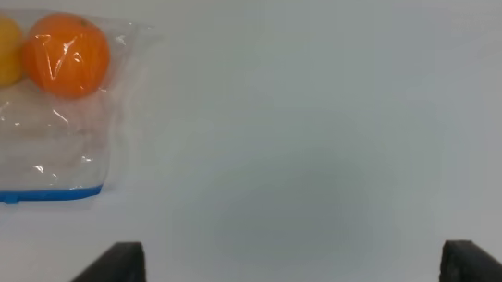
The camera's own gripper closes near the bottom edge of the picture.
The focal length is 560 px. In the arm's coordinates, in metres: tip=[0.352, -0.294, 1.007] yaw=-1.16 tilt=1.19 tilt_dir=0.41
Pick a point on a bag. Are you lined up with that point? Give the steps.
Bag: pixel (48, 66)
Going straight down, the gripper lands: below the image
Gap right in the image ≈ -0.188 m
Gap up in the image ≈ 0.333 m
Image right, in the arm's axes = (cos(yaw), sin(yaw)) = (cos(-1.16), sin(-1.16)) = (0.399, -0.917)
Image up, in the arm's axes = (-sin(yaw), cos(yaw)) = (0.917, 0.399)
Move = gap right · image right + gap up · image up = -0.188 · (0.399, -0.917) + 0.333 · (0.917, 0.399) = (0.230, 0.305) m
Target = tip + move = (0.352, -0.294) + (0.230, 0.305) = (0.582, 0.011) m
Distance to move = √(0.230² + 0.305²) = 0.382 m
Lined up (within 0.02 m)? 0.382 ≥ 0.02, so no
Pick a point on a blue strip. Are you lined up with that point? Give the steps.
Blue strip: pixel (38, 195)
Going straight down, the gripper lands: below the image
Gap right in the image ≈ -0.177 m
Gap up in the image ≈ 0.221 m
Image right, in the arm's axes = (cos(yaw), sin(yaw)) = (cos(-1.16), sin(-1.16)) = (0.399, -0.917)
Image up, in the arm's axes = (-sin(yaw), cos(yaw)) = (0.917, 0.399)
Move = gap right · image right + gap up · image up = -0.177 · (0.399, -0.917) + 0.221 · (0.917, 0.399) = (0.132, 0.250) m
Target = tip + move = (0.352, -0.294) + (0.132, 0.250) = (0.484, -0.044) m
Distance to move = √(0.132² + 0.250²) = 0.283 m
Lined up (within 0.02 m)? 0.283 ≥ 0.02, so no
